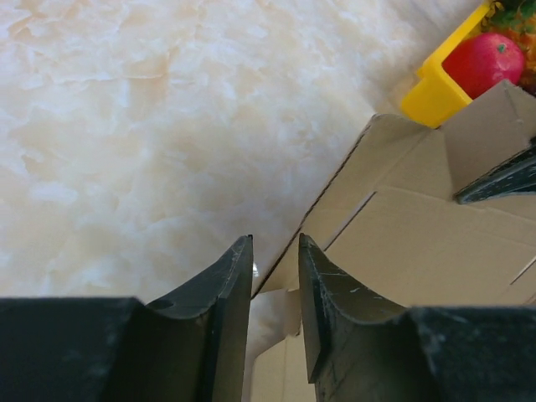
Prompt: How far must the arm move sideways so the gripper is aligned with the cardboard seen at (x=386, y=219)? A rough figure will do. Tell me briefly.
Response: 6 centimeters right or so.

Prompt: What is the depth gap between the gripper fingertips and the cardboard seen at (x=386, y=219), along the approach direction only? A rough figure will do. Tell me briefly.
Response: Looks like 3 centimeters.

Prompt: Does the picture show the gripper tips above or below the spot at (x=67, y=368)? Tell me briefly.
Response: In the picture, the gripper tips are above the spot at (x=67, y=368).

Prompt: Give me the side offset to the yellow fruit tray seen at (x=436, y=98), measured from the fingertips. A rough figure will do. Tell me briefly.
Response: Probably 15 centimeters right.

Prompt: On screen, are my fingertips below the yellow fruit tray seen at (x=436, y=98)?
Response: Yes.

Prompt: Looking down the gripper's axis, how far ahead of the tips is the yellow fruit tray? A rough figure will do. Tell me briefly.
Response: Roughly 20 centimeters ahead of the tips.

